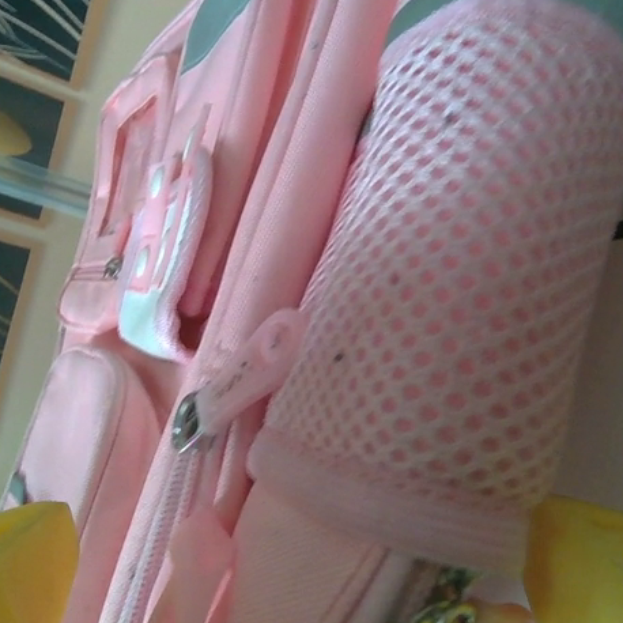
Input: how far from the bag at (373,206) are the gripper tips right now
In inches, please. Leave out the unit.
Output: 2.2
